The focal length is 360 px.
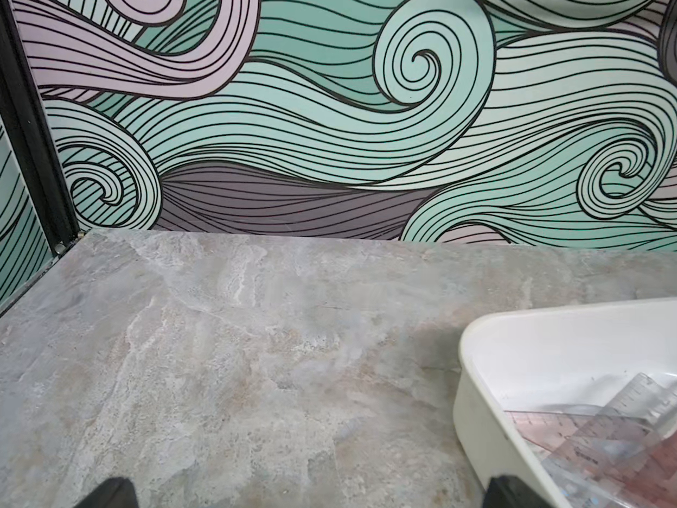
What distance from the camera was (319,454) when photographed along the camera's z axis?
0.731ft

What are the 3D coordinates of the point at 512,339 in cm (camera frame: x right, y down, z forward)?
(11.6, 5.5, 25.1)

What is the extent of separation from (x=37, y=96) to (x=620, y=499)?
0.61 meters

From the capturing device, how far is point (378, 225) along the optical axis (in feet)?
1.66

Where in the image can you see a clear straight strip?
[653,406]

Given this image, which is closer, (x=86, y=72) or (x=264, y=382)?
(x=264, y=382)

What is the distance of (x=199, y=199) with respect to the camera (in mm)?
476

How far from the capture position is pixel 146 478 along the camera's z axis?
19.9 cm

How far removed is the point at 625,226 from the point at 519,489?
1.911 feet

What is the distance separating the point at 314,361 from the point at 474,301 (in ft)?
0.61

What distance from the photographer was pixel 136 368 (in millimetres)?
275

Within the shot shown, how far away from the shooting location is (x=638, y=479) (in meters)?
0.23

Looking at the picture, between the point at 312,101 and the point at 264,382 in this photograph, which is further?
the point at 312,101

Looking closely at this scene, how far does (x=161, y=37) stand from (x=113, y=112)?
100mm

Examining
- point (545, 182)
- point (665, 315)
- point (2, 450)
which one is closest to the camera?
point (2, 450)

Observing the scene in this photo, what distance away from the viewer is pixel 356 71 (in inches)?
16.75

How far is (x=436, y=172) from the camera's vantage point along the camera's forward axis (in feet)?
1.59

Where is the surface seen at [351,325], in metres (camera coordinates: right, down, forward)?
(0.010, 0.063, 0.332)
